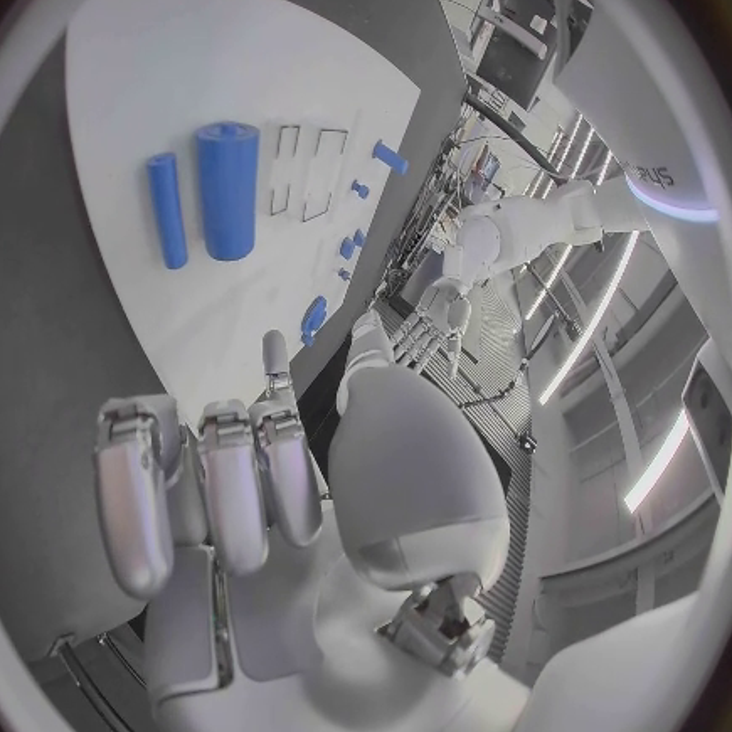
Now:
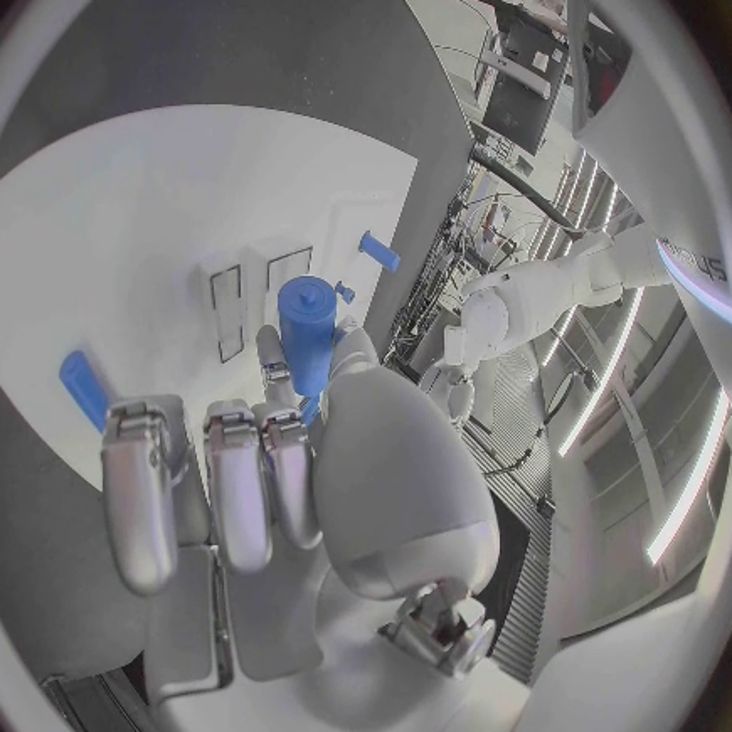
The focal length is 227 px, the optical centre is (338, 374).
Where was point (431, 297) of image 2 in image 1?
[422, 231]
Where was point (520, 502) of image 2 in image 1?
[501, 436]
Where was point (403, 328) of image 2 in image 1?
[394, 262]
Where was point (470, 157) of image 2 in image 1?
[463, 100]
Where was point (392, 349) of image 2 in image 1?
[384, 282]
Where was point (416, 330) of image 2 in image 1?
[406, 265]
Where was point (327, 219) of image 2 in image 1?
[353, 119]
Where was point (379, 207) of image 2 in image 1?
[388, 123]
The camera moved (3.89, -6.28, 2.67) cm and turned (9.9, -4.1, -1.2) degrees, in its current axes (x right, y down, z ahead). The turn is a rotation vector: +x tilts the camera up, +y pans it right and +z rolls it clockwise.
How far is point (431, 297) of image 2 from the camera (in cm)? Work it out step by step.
In image 1: (422, 231)
Lens distortion: too large to triangulate
Depth by eye ≈ 78.7 cm
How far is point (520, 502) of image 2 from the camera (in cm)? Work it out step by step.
In image 1: (501, 436)
Lens distortion: too large to triangulate
Depth by eye ≈ 126.9 cm
